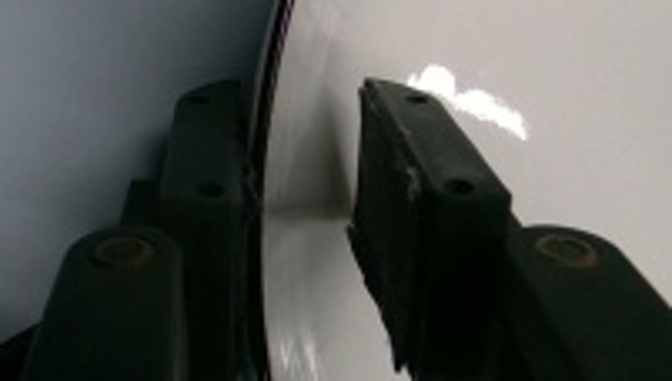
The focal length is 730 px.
From the lens, the surface at (155, 275) is about 6.5 cm away.
Between the surface at (616, 232) and the surface at (586, 319), the object deeper in the scene is the surface at (616, 232).
The distance between the camera and the surface at (553, 91) comes out to 13.5 cm.
